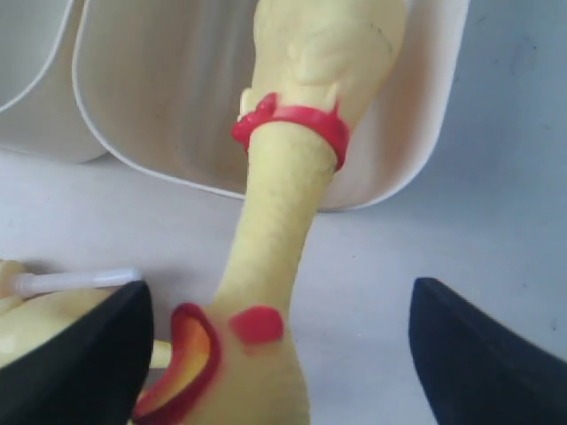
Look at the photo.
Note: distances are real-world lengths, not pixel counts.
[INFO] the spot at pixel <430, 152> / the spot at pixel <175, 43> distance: 8.6 in
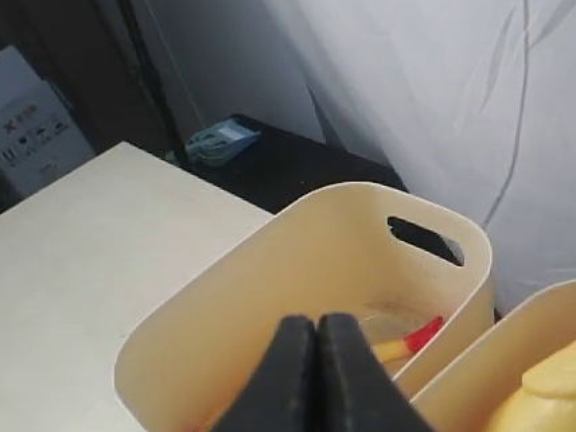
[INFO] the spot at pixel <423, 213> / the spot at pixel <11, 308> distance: 20.6 in
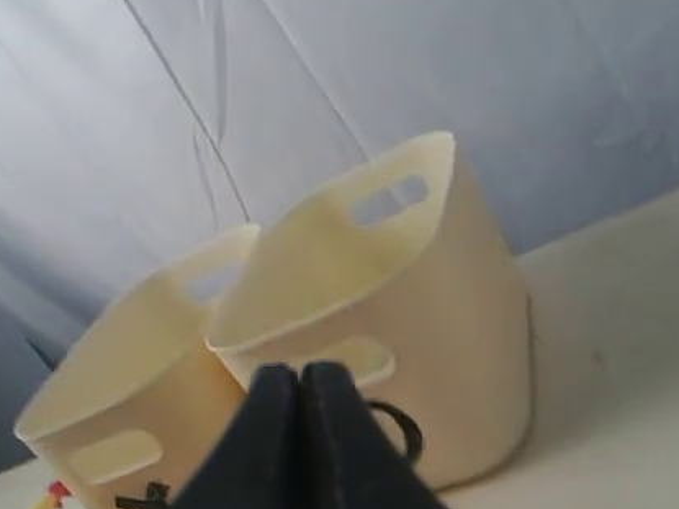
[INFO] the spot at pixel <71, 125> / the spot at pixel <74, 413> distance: 15.8 in
